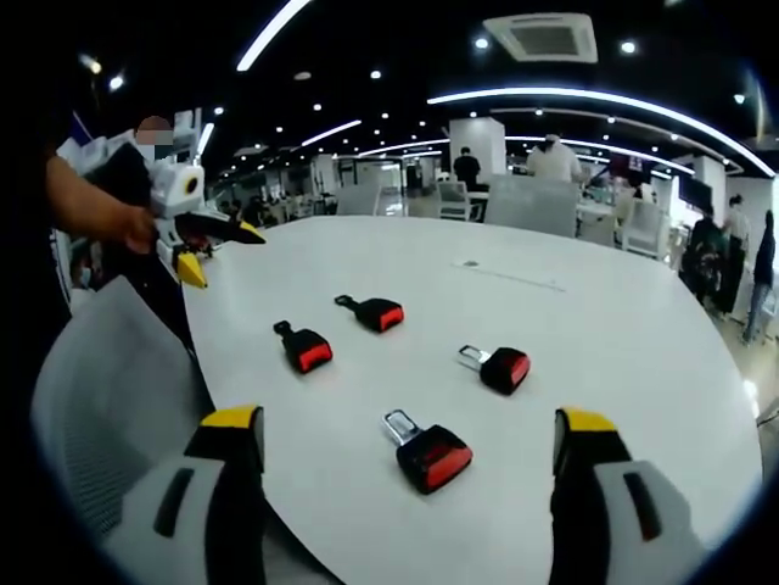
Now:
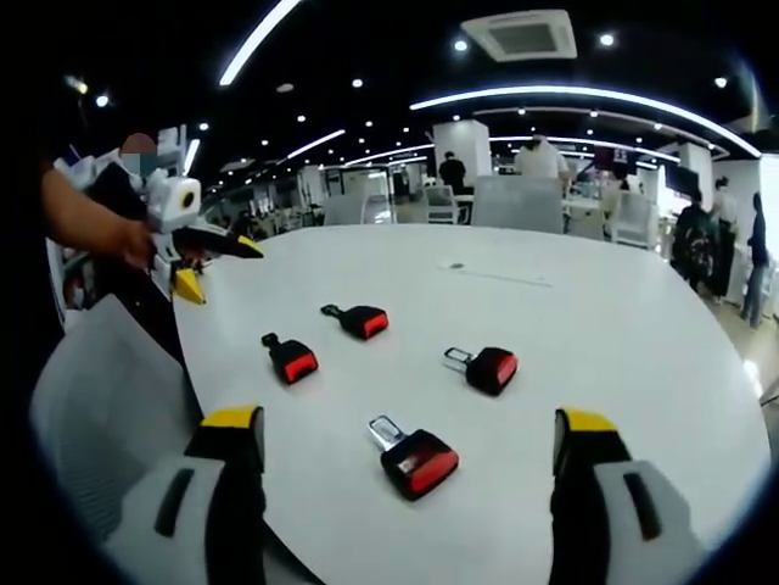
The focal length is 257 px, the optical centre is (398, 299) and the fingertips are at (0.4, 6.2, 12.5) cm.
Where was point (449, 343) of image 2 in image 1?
[464, 340]
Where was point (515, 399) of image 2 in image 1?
[527, 399]
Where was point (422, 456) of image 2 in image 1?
[438, 451]
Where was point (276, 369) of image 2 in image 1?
[289, 358]
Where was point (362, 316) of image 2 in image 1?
[377, 308]
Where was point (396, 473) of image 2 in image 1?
[411, 468]
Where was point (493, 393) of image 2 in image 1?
[506, 392]
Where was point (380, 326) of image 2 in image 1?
[395, 319]
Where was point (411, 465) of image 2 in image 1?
[426, 460]
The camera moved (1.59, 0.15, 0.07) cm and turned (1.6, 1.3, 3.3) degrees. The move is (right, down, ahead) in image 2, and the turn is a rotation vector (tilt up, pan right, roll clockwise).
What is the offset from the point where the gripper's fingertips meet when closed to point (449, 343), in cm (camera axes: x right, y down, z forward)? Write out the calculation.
In image 1: (464, 340)
Lens distortion: small
Corrected for the turn = (464, 340) rotated by (-1.6, -1.3, -3.3) degrees = (461, 343)
Parallax in x = 461 - 449 = 12 px
Pixels from centre = 461 - 398 = 63 px
Depth = (focal length × move right - pixels from centre × move ahead) / parallax = (257 × 1.59 - 63 × 0.07) / 12 = (408.63 - 4.41) / 12 = 404.22 / 12 = 33.7 cm
Right of the camera ≈ 6.9 cm
Down from the camera ≈ 5.9 cm
Offset = (right, down, depth) - fingertips = (6.9, 5.9, 33.7) - (0.4, 6.2, 12.5) = (6.5, -0.3, 21.2) cm
Would the fingertips close on that exact spot? no
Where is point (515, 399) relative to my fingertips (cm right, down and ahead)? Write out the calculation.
In image 1: (527, 399)
Lens distortion: too large to triangulate
Depth ≈ 23.7 cm
Right of the camera ≈ 12.3 cm
Down from the camera ≈ 10.6 cm
Offset = (right, down, depth) - fingertips = (12.3, 10.6, 23.7) - (0.4, 6.2, 12.5) = (11.9, 4.4, 11.2) cm
Would the fingertips close on that exact spot? no
